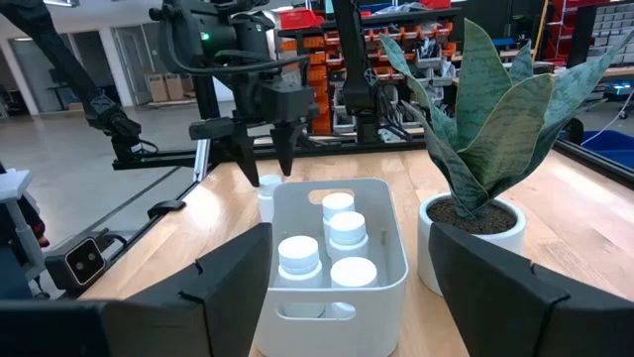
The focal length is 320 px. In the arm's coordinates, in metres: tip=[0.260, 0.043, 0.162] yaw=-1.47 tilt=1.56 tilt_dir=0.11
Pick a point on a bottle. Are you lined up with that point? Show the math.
Bottle: pixel (349, 234)
Spot straight below the gripper: below the image
Offset right in the image ≈ 0.007 m
Offset up in the image ≈ 0.175 m
Image right, in the arm's axes = (cos(yaw), sin(yaw)) = (cos(-1.47), sin(-1.47)) = (0.101, -0.995)
Image up, in the arm's axes = (-sin(yaw), cos(yaw)) = (0.995, 0.101)
Move = offset right × image right + offset up × image up = 0.007 × (0.101, -0.995) + 0.175 × (0.995, 0.101) = (0.175, 0.011) m
Goal = tip + move = (0.260, 0.043) + (0.175, 0.011) = (0.435, 0.054) m
Length of the move = √(0.175² + 0.011²) = 0.175 m
Lined up (within 0.02 m)? 0.175 ≥ 0.02, so no
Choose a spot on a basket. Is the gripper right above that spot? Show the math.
Basket: pixel (362, 335)
Spot straight below the gripper: below the image
Offset right in the image ≈ 0.007 m
Offset up in the image ≈ 0.085 m
Image right, in the arm's axes = (cos(yaw), sin(yaw)) = (cos(-1.47), sin(-1.47)) = (0.101, -0.995)
Image up, in the arm's axes = (-sin(yaw), cos(yaw)) = (0.995, 0.101)
Move = offset right × image right + offset up × image up = 0.007 × (0.101, -0.995) + 0.085 × (0.995, 0.101) = (0.085, 0.002) m
Goal = tip + move = (0.260, 0.043) + (0.085, 0.002) = (0.345, 0.045) m
Length of the move = √(0.085² + 0.002²) = 0.085 m
Lined up (within 0.02 m)? 0.085 ≥ 0.02, so no
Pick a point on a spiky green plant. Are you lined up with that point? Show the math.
Spiky green plant: pixel (489, 147)
Spot straight below the gripper: below the image
Offset right in the image ≈ 0.114 m
Offset up in the image ≈ 0.133 m
Image right, in the arm's axes = (cos(yaw), sin(yaw)) = (cos(-1.47), sin(-1.47)) = (0.101, -0.995)
Image up, in the arm's axes = (-sin(yaw), cos(yaw)) = (0.995, 0.101)
Move = offset right × image right + offset up × image up = 0.114 × (0.101, -0.995) + 0.133 × (0.995, 0.101) = (0.144, -0.100) m
Goal = tip + move = (0.260, 0.043) + (0.144, -0.100) = (0.404, -0.057) m
Length of the move = √(0.144² + (-0.100)²) = 0.175 m
Lined up (within 0.02 m)? 0.175 ≥ 0.02, so no
